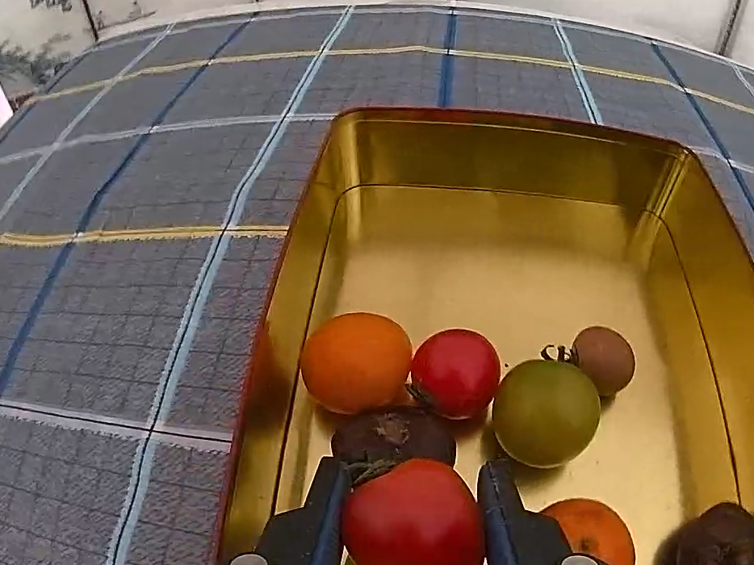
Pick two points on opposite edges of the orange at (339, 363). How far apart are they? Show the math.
Real size: about 3.6 cm
Edges: (300, 363), (410, 363)
Size in the image = 410 - 300 = 110 px
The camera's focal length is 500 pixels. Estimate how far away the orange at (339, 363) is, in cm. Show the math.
Distance from the camera = focal length * real size / size in the image = 500 * 3.6 / 110 = 16.4 cm
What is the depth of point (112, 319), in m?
0.205
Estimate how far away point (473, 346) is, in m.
0.166
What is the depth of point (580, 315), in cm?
20.4
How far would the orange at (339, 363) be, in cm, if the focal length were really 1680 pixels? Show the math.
Distance from the camera = focal length * real size / size in the image = 1680 * 3.6 / 110 = 55.0 cm
